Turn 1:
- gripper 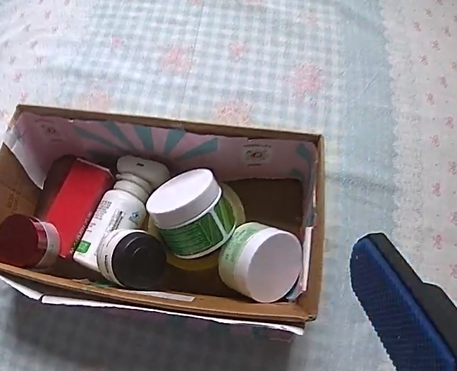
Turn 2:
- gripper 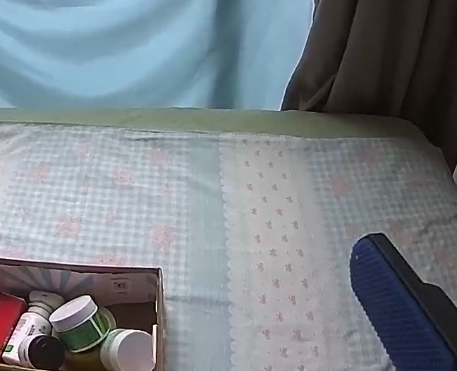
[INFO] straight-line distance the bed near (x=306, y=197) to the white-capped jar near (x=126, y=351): 0.448 m
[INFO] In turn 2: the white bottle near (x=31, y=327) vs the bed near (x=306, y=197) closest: the white bottle
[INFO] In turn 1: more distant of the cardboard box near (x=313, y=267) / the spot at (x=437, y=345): the cardboard box near (x=313, y=267)
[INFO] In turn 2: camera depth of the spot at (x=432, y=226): 0.778 m
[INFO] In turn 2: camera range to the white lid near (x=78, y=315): 0.530 m
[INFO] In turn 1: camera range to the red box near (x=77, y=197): 0.428 m
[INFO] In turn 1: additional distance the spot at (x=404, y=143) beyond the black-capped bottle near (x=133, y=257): 0.109 m
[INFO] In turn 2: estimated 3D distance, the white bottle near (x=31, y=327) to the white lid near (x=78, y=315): 0.093 m
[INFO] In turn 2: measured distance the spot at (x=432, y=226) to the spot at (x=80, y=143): 0.738 m
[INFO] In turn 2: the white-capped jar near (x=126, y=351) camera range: 0.527 m
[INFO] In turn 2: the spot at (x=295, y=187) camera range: 0.837 m
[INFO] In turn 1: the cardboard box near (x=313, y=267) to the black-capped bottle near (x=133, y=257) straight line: 0.154 m
